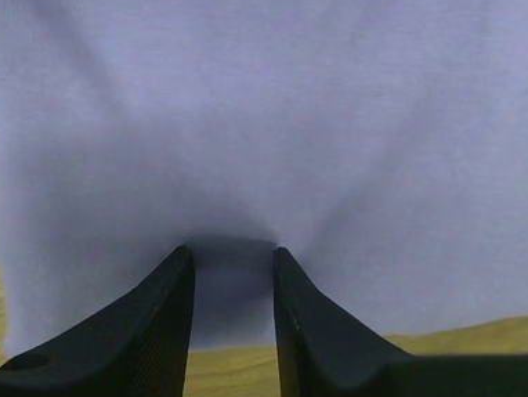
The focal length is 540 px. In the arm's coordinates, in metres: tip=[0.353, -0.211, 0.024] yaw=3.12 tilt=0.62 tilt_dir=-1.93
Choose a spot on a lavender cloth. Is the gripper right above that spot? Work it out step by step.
Lavender cloth: at (404, 69)
Where the gripper would land: (229, 248)
Error right in the image ≈ 0.048 m
Error up in the image ≈ 0.049 m
Image right, in the arm's axes = (cos(yaw), sin(yaw)) = (cos(3.12), sin(3.12)) = (-1.000, 0.022)
Image up, in the arm's axes = (-sin(yaw), cos(yaw)) = (-0.022, -1.000)
Move = error right * image right + error up * image up = 0.048 * (-1.000, 0.022) + 0.049 * (-0.022, -1.000) = (-0.049, -0.048) m
New position = tip + move = (0.353, -0.211) + (-0.049, -0.048) = (0.304, -0.259) m
Length of the move = sqrt((-0.049)^2 + (-0.048)^2) = 0.069 m
Lined up (within 0.02 m)? 0.069 >= 0.02, so no
